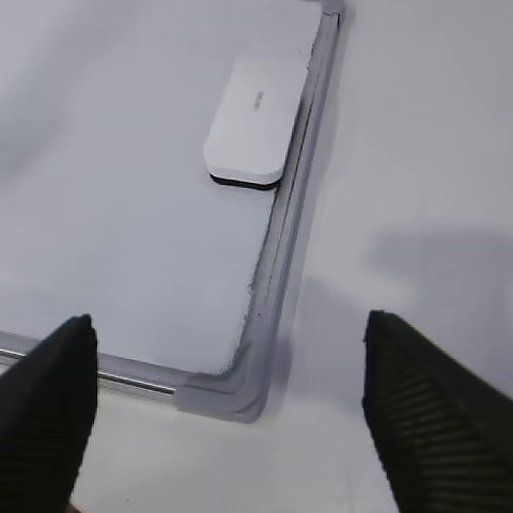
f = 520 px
Moving straight along its axis, the tool tip reaches the level of the eraser after 30.2 cm.
I need to move sideways to line up with the blackboard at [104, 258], and the move is 8.3 cm left.
Depth-wise, along the approach, the blackboard lies in front of the fingers by 23.2 cm.
With respect to the gripper tips, the lateral displacement of the eraser is 2.6 cm right.
